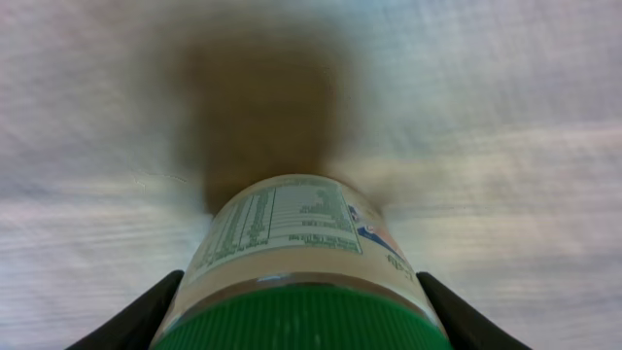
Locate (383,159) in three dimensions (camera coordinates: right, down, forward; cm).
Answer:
(2.7, -0.5, 11.2)

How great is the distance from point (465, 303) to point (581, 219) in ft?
0.30

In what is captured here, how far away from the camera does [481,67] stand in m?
0.10

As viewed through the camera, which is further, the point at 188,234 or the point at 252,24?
the point at 188,234

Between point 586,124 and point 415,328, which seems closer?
point 415,328

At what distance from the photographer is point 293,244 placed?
0.07 metres

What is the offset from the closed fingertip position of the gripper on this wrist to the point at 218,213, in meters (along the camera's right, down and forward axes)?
(-0.032, -0.021, 0.017)

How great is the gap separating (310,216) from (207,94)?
5.2cm

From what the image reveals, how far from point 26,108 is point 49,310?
0.276 ft

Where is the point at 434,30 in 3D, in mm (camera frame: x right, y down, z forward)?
(39, -44, 97)

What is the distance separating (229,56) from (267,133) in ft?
0.09

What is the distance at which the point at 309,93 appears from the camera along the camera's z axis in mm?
102

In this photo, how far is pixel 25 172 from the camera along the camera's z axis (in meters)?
0.11

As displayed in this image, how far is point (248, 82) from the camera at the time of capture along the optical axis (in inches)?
3.94

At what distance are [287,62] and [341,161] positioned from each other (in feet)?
0.12

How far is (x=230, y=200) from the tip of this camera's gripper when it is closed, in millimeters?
41

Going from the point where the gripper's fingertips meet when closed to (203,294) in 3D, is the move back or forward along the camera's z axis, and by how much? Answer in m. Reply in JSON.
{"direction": "back", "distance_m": 0.029}

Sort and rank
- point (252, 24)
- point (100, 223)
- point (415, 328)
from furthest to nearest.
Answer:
point (100, 223)
point (252, 24)
point (415, 328)

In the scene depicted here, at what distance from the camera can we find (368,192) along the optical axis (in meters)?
0.12

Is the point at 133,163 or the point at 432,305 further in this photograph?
the point at 133,163

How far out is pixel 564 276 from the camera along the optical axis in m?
0.14

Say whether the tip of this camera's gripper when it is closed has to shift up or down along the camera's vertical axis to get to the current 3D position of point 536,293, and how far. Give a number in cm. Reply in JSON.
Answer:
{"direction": "down", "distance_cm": 1.8}

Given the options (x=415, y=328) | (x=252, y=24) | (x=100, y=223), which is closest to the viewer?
(x=415, y=328)

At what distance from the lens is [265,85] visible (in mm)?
101

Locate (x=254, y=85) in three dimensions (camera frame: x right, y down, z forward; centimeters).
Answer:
(-1.7, -2.8, 10.0)

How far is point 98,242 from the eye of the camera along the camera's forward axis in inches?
4.65

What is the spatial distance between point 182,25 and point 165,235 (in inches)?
2.91
